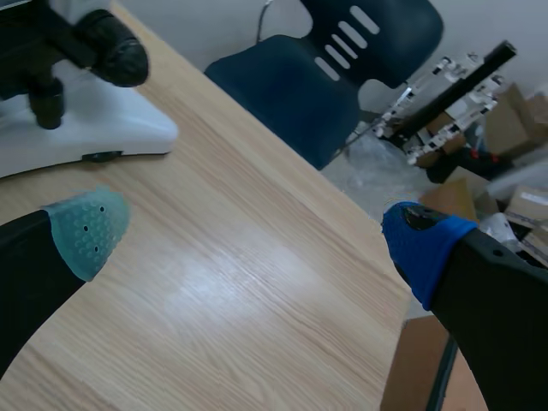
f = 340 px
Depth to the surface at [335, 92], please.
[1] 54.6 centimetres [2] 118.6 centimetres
2
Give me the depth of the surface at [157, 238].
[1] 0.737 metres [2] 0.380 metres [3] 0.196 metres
2
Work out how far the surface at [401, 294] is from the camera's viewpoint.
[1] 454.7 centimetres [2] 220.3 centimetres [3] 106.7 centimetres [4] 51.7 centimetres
4
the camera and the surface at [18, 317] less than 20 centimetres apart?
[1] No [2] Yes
2
